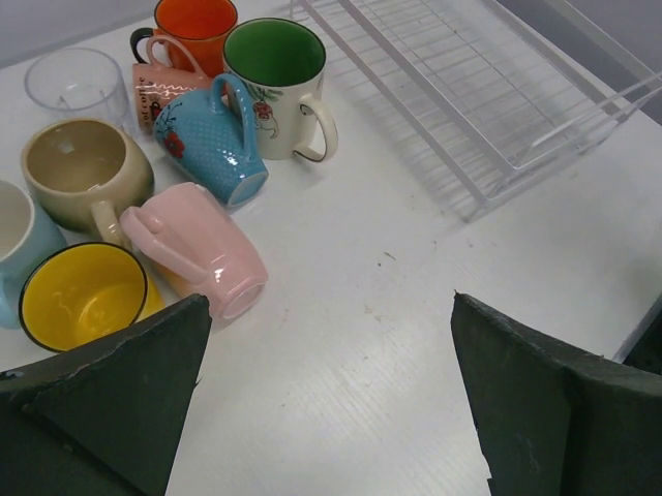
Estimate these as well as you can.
* **real distance pixel [417, 243] to pixel [139, 74]:** 34 cm.
* **measured distance pixel [639, 132] to pixel [88, 284]:** 73 cm.
* **pixel [372, 452] camera range:** 36 cm.
* **pixel [417, 243] depth:** 45 cm.
